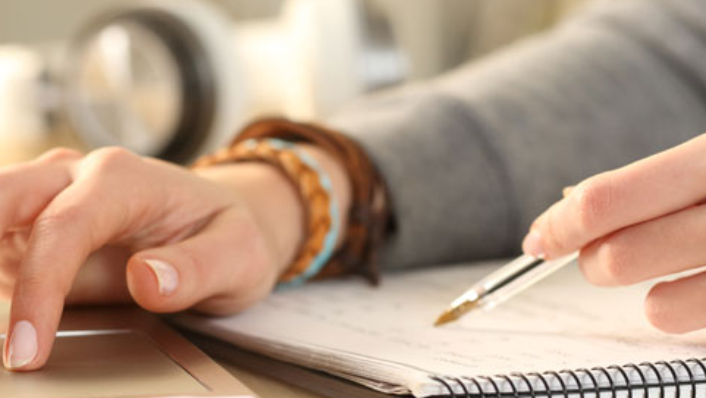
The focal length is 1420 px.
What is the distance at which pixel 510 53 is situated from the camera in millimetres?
904

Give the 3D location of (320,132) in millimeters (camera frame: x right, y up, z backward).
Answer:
(-17, 35, -748)

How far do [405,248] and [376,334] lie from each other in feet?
0.54

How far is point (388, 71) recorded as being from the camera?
118cm

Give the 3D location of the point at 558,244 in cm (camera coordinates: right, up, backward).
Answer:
(8, -2, -54)

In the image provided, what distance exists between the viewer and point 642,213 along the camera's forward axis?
54 cm

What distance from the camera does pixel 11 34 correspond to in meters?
3.30

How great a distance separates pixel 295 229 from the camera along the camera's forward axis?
679mm

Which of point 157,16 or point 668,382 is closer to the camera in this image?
point 668,382

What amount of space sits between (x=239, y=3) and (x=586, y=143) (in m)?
2.82

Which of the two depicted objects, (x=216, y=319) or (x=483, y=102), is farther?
(x=483, y=102)

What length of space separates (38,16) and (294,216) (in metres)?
2.77

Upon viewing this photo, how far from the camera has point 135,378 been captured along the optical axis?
492mm

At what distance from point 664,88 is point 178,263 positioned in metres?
0.42

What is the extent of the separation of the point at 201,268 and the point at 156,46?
58 centimetres

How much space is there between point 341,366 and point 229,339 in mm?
79

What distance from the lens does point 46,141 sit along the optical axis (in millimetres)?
1314

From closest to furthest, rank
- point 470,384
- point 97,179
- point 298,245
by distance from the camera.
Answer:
point 470,384
point 97,179
point 298,245

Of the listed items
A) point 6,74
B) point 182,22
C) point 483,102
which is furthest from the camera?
point 6,74

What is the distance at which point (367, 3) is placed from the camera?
118 cm

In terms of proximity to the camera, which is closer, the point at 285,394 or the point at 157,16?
the point at 285,394

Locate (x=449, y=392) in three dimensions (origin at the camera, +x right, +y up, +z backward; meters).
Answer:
(0.03, -0.07, -0.48)

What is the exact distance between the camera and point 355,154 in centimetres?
74
